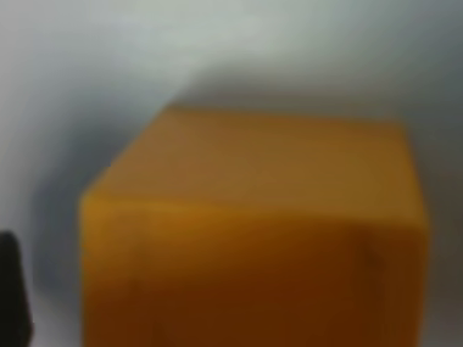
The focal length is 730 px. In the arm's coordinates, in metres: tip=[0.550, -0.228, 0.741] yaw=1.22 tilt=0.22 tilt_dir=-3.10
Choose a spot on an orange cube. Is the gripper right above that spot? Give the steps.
Orange cube: at (256, 228)
Where the gripper would land: (292, 262)
Offset right in the picture ≈ -0.002 m
Offset up in the picture ≈ 0.018 m
Picture right, in the arm's axes = (cos(yaw), sin(yaw)) = (cos(1.22), sin(1.22)) = (0.344, 0.939)
Picture up, in the arm's axes = (-sin(yaw), cos(yaw)) = (-0.939, 0.344)
Move = offset right × picture right + offset up × picture up = -0.002 × (0.344, 0.939) + 0.018 × (-0.939, 0.344) = (-0.018, 0.004) m
Goal = tip + move = (0.550, -0.228) + (-0.018, 0.004) = (0.532, -0.224) m
Length of the move = √((-0.018)² + 0.004²) = 0.018 m
Lined up (within 0.02 m)? 0.018 < 0.02, so yes
